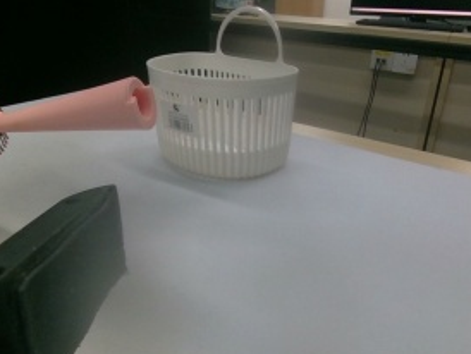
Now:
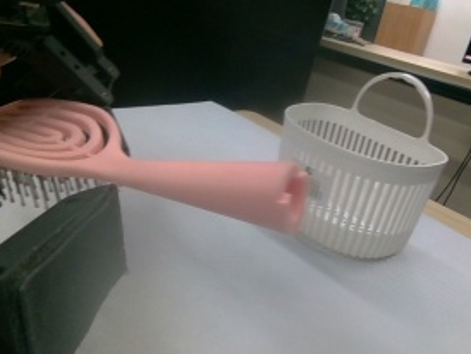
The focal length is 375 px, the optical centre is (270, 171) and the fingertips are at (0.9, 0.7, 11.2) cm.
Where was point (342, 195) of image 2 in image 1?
[211, 121]
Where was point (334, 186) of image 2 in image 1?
[201, 115]
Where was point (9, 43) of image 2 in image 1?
out of view
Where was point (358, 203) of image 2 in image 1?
[227, 125]
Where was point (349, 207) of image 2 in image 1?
[220, 131]
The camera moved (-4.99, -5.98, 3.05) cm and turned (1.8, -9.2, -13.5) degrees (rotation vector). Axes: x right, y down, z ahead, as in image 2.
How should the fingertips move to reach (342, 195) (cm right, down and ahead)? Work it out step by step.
Same point in image 1: (211, 121)
Lens distortion: small
Corrected for the turn = (211, 121) rotated by (-1.8, 9.2, 13.5) degrees = (283, 128)
Parallax in y = 128 - 195 = -67 px
Pixels from centre = 128 - 171 = -43 px
Depth = (focal length * move down - pixels from centre * move ahead) / parallax = (375 * (-5.98) - (-43) * 3.05) / (-67) = (-2242.5 - (-131.15)) / (-67) = -2111.35 / (-67) = 31.5 cm
Right of the camera = (x - centre x) * depth / focal length = (342 - 270) * 31.5 / 375 = 6.0 cm
Down from the camera = (y - centre y) * depth / focal length = (195 - 171) * 31.5 / 375 = 2.0 cm
Offset = (right, down, depth) - fingertips = (6.0, 2.0, 31.5) - (0.9, 0.7, 11.2) = (5.1, 1.3, 20.3) cm
Between the fingers? no
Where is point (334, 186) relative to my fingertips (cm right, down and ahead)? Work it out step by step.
Same point in image 1: (201, 115)
Lens distortion: small
Corrected for the turn = (201, 115) rotated by (-1.8, 9.2, 13.5) degrees = (275, 120)
Parallax in y = 120 - 186 = -66 px
Pixels from centre = 120 - 171 = -51 px
Depth = (focal length * move down - pixels from centre * move ahead) / parallax = (375 * (-5.98) - (-51) * 3.05) / (-66) = (-2242.5 - (-155.55)) / (-66) = -2086.95 / (-66) = 31.6 cm
Right of the camera = (x - centre x) * depth / focal length = (334 - 270) * 31.6 / 375 = 5.4 cm
Down from the camera = (y - centre y) * depth / focal length = (186 - 171) * 31.6 / 375 = 1.3 cm
Offset = (right, down, depth) - fingertips = (5.4, 1.3, 31.6) - (0.9, 0.7, 11.2) = (4.5, 0.6, 20.4) cm
Between the fingers? no
